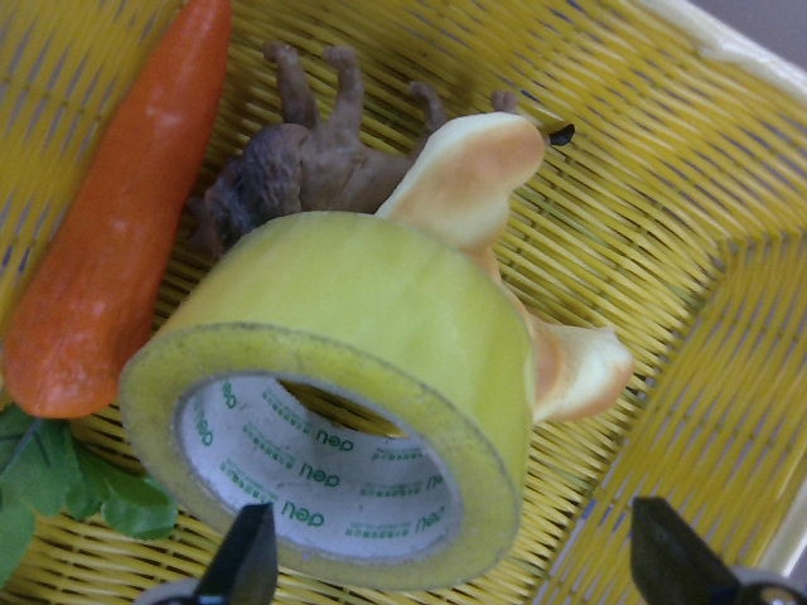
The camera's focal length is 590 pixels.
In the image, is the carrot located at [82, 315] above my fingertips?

yes

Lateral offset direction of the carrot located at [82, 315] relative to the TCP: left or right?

left

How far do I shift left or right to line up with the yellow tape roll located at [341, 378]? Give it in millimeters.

left by 26

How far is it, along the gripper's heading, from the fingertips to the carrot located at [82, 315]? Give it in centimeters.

2.2

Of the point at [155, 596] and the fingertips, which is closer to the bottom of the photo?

the point at [155, 596]

